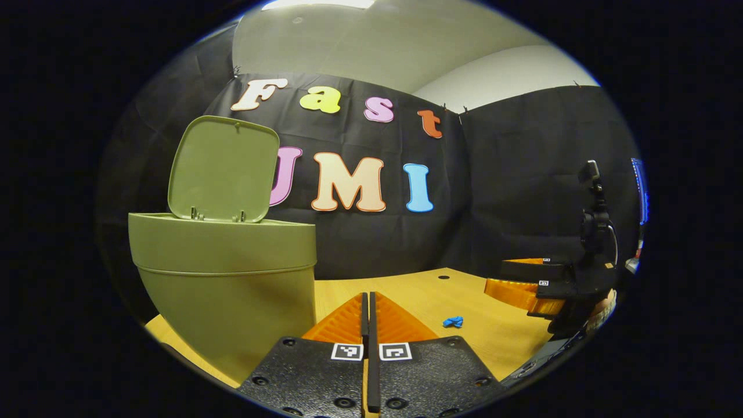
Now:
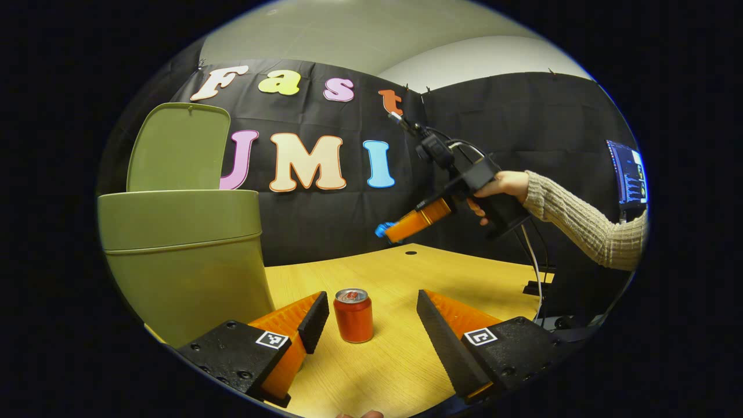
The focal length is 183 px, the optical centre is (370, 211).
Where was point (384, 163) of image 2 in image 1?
[423, 187]
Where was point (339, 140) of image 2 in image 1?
[380, 163]
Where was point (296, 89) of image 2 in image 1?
[337, 107]
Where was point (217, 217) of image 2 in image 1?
[278, 249]
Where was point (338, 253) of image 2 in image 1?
[373, 273]
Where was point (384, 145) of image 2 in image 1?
[424, 169]
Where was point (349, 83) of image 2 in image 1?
[388, 103]
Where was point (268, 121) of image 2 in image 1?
[310, 138]
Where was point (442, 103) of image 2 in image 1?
[480, 124]
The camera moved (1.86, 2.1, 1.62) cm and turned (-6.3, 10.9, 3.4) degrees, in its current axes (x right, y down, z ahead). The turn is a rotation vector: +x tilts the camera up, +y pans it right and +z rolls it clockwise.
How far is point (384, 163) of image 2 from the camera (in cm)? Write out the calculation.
Same point in image 1: (423, 187)
Lens distortion: too large to triangulate
Depth: about 91.3 cm
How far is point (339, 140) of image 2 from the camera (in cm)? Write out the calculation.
Same point in image 1: (380, 163)
Lens distortion: too large to triangulate
Depth: about 79.7 cm
